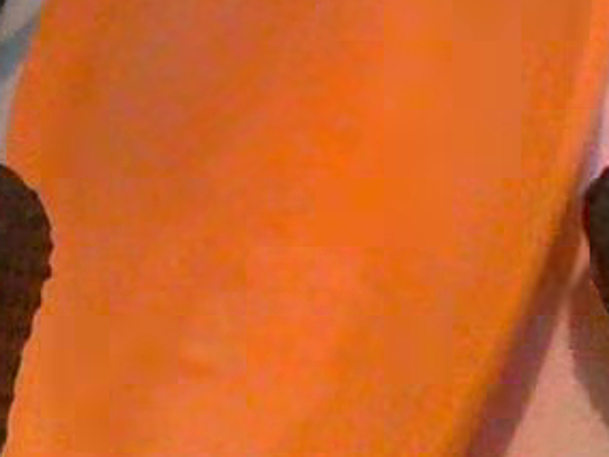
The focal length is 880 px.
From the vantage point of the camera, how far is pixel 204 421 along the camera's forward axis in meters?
0.159

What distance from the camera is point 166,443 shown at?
0.167 meters

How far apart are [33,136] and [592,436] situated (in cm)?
20.9

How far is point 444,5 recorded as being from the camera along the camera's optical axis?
0.137m

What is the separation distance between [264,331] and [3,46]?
0.311 meters

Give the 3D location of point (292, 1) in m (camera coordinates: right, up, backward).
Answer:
(-0.003, 0.047, -0.180)

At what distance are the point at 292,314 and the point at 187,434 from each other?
0.107 ft

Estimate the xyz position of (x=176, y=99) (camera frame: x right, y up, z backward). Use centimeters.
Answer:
(-3.2, 3.2, -21.5)

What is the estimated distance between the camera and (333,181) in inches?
5.98

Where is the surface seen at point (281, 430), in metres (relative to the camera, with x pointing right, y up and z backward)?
(-0.004, -0.031, -0.140)

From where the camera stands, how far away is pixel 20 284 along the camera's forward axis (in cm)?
9.4

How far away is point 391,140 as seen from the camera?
0.141 m

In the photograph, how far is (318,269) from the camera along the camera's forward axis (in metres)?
0.147

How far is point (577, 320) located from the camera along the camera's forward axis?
4.37 inches

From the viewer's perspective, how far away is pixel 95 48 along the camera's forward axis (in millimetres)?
259

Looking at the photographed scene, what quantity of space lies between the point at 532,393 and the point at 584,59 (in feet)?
0.140
